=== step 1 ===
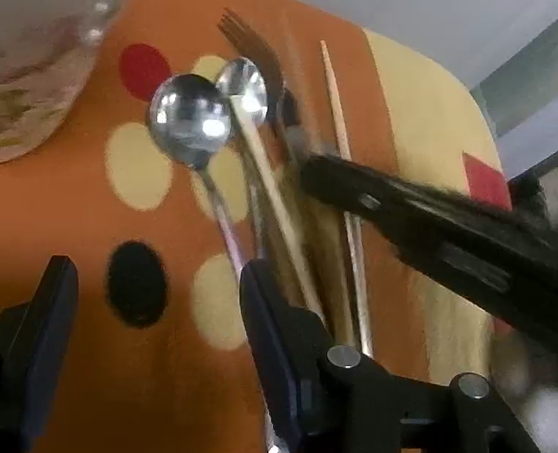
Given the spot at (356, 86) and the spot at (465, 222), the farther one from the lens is the spot at (356, 86).
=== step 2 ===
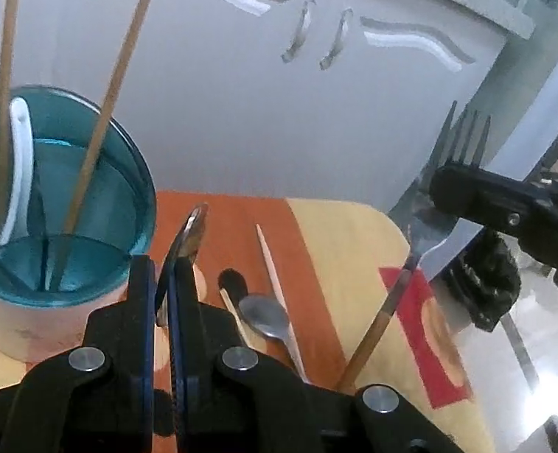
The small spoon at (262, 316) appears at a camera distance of 37.2 cm.
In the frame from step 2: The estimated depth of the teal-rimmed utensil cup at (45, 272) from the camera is 23.0 cm.
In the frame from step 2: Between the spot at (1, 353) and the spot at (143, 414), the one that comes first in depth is the spot at (143, 414).
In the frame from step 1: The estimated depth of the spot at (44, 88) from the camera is 11.6 cm.
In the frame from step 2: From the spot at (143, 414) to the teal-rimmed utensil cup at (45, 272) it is 18.9 cm.
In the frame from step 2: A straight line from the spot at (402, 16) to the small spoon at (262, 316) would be 55.7 cm long.
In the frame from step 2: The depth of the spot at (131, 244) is 23.3 cm.
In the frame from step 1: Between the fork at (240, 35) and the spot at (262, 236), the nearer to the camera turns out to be the spot at (262, 236).
